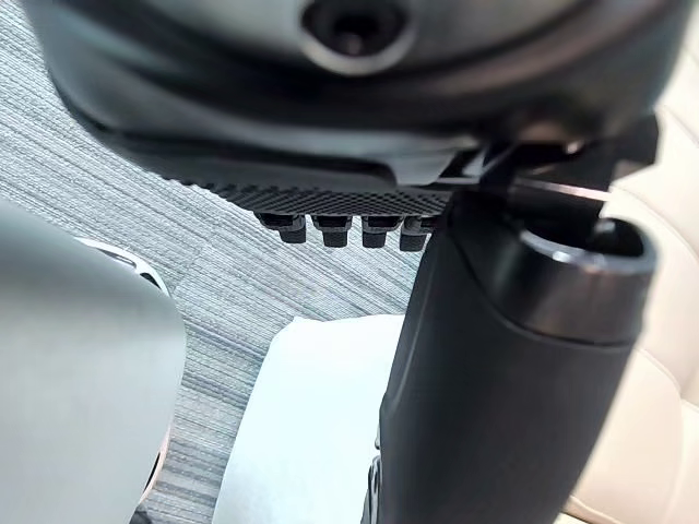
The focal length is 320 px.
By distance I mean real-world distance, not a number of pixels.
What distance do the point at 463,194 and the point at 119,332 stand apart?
10.0cm

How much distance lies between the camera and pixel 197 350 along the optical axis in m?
0.542

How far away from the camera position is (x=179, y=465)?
523mm

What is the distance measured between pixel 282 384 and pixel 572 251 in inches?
19.54

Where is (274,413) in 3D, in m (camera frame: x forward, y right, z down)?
(0.465, -0.127, 0.192)

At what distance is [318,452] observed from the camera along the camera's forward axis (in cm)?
34.6

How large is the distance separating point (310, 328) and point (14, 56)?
606 millimetres

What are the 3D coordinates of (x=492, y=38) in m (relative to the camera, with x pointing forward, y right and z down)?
(0.038, 0.015, -0.028)

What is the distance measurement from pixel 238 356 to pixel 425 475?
567 mm

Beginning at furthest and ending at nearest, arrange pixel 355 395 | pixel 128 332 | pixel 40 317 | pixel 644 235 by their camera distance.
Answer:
pixel 355 395 > pixel 128 332 > pixel 40 317 > pixel 644 235

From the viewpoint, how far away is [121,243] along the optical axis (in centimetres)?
50.4

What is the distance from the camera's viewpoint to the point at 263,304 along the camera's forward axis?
0.593 metres

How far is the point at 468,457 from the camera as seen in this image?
0.182ft

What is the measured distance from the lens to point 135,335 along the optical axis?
4.56 inches

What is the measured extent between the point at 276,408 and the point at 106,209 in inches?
15.84

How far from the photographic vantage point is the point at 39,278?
8.1cm

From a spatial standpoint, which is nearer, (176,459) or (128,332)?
(128,332)

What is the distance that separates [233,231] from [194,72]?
0.578 metres

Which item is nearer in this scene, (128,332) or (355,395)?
(128,332)

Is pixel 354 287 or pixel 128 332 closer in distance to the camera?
pixel 128 332

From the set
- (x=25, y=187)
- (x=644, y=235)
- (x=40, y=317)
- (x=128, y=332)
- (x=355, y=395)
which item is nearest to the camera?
(x=644, y=235)

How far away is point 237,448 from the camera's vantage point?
53.5 centimetres

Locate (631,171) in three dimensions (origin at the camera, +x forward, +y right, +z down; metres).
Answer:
(0.052, 0.043, -0.017)
